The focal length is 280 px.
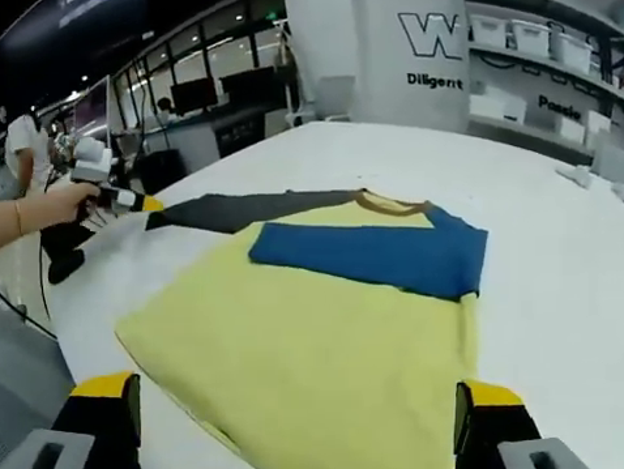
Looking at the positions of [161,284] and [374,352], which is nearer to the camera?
[374,352]

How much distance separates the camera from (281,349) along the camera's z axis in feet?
0.770

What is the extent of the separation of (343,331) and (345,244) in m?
0.135

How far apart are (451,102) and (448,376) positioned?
2630mm

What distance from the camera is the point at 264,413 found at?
18.1cm

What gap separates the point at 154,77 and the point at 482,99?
5.477 metres

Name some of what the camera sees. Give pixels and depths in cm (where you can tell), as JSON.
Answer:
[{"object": "white table", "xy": [592, 281]}, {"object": "blue sleeve", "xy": [370, 255], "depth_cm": 33.3}, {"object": "grey sleeve", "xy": [239, 208], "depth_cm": 48.7}]

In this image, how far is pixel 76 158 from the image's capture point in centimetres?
31.0

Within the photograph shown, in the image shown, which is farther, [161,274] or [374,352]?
[161,274]

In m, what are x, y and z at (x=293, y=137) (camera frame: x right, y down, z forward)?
(-0.064, -0.350, 0.951)

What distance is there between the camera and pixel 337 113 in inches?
90.27

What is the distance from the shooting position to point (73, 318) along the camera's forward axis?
27.9cm

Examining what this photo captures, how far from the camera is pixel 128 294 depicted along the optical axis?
318 millimetres

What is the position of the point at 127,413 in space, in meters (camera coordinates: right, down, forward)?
(-0.058, 0.056, 0.059)

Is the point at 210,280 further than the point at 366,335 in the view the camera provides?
Yes

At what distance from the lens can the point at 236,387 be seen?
0.663 ft

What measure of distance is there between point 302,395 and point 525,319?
0.245 meters

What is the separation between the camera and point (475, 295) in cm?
24.4
